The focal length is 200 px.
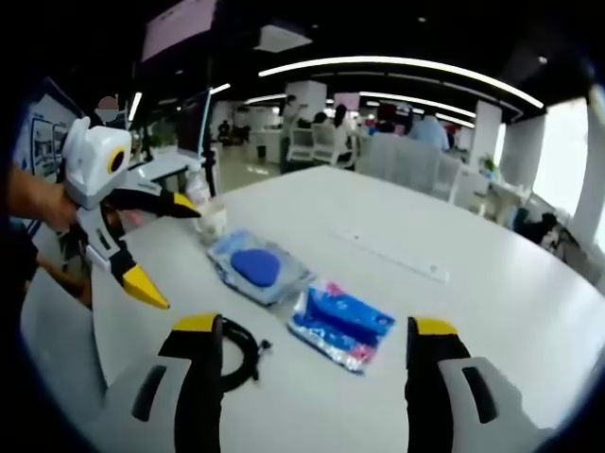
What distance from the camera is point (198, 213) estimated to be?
9.67 inches

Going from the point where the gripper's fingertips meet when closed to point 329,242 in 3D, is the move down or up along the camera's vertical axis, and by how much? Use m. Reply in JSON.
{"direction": "up", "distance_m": 0.027}

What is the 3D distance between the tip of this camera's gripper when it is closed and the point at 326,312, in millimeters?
145

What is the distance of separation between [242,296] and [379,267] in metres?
0.267

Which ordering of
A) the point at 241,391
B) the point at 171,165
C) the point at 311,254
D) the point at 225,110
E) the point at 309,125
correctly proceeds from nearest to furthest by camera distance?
the point at 241,391 → the point at 311,254 → the point at 171,165 → the point at 309,125 → the point at 225,110

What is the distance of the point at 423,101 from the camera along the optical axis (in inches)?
154.34

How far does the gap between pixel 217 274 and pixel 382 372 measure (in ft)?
1.051

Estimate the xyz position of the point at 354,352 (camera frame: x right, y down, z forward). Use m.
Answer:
(0.055, 0.161, 0.224)

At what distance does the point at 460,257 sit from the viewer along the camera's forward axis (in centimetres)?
41.7

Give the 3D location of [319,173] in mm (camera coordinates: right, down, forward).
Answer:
(41, -281, 966)

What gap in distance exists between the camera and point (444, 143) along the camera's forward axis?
193.4cm

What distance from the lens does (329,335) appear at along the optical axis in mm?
244

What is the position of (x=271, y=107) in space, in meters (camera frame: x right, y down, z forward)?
(-1.090, -3.349, 4.648)

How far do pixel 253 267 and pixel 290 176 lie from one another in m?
0.626

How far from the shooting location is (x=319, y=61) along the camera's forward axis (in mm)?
3220

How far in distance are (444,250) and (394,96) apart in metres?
5.516

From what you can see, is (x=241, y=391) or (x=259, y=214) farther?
(x=259, y=214)

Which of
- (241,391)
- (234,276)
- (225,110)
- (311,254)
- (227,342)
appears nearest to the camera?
(241,391)

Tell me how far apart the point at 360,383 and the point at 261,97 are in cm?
603.2

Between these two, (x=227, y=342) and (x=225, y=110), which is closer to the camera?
(x=227, y=342)

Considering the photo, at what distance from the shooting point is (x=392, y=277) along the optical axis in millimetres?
359

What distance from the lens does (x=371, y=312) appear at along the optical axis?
0.277 meters

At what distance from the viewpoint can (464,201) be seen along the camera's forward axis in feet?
7.222

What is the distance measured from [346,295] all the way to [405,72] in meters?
5.400

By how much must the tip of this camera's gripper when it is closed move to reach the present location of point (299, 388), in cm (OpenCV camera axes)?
(-2.6, 13.4, 5.6)

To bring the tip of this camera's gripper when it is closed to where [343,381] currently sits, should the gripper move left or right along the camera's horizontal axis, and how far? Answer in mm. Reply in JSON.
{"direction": "right", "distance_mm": 28}
